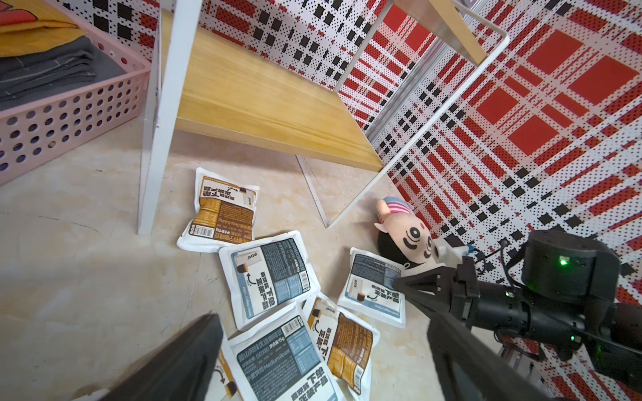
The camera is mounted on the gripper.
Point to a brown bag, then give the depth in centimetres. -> column 343, row 343, 29.5 cm
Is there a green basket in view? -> No.
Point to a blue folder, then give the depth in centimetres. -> No blue folder visible.
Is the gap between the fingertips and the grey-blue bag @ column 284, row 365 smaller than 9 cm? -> No.
